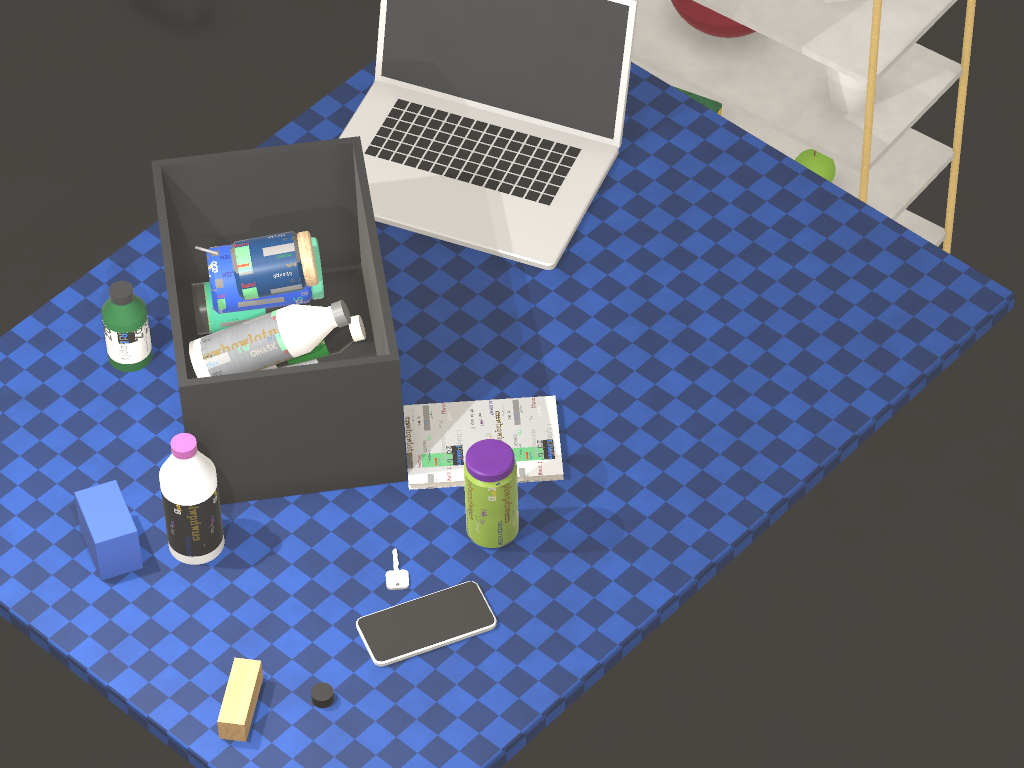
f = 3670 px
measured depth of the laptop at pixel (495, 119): 487 centimeters.
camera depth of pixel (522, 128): 485 centimeters.
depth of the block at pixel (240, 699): 421 centimeters.
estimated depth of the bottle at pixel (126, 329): 453 centimeters.
